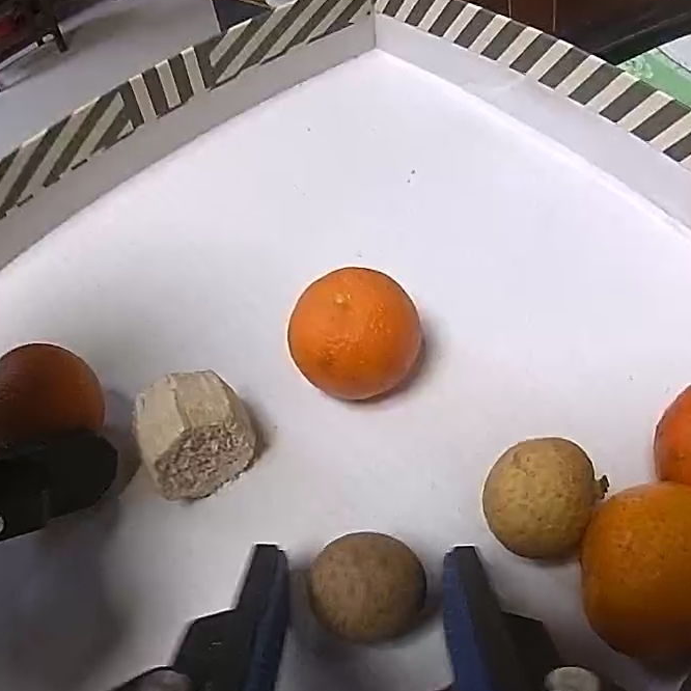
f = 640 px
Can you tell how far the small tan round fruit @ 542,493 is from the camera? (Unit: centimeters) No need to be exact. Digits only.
12
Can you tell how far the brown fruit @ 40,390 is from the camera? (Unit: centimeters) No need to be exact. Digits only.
13
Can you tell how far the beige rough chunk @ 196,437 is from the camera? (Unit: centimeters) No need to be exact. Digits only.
13
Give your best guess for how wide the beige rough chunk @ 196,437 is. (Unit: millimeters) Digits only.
25
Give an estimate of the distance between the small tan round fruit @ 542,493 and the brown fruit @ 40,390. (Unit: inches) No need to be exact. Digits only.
4
